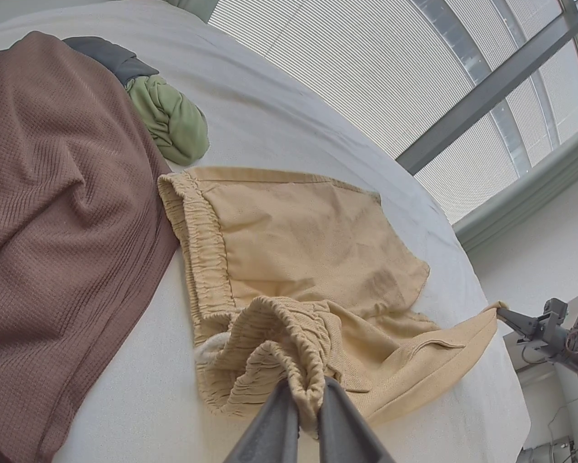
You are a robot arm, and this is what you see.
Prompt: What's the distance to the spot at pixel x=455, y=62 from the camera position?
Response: 98cm

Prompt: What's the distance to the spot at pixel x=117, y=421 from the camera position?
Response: 9cm

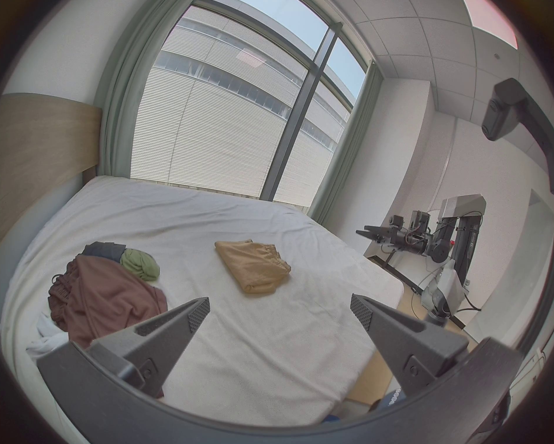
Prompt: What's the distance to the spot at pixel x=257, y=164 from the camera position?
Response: 155cm

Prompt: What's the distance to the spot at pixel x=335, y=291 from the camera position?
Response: 61cm

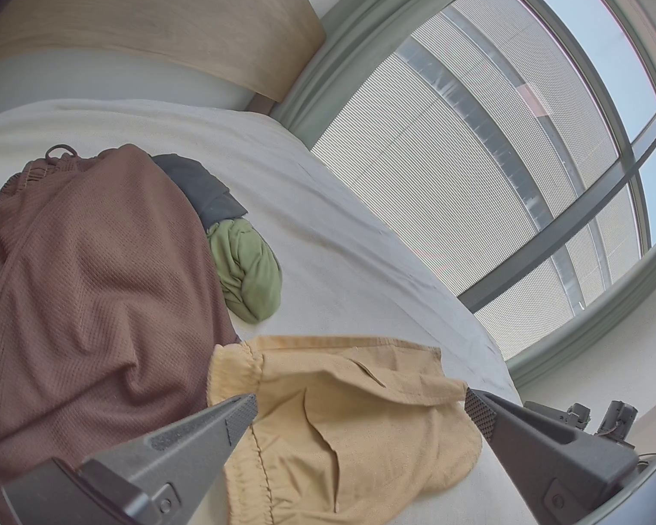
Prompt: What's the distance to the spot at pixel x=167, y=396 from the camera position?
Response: 12cm

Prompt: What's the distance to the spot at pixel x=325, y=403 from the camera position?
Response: 18cm

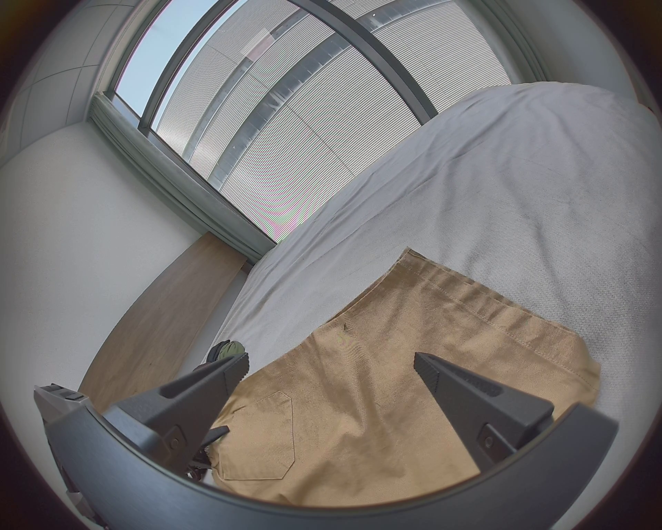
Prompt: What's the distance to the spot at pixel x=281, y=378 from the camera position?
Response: 23cm

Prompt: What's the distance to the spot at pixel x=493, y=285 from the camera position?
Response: 13cm

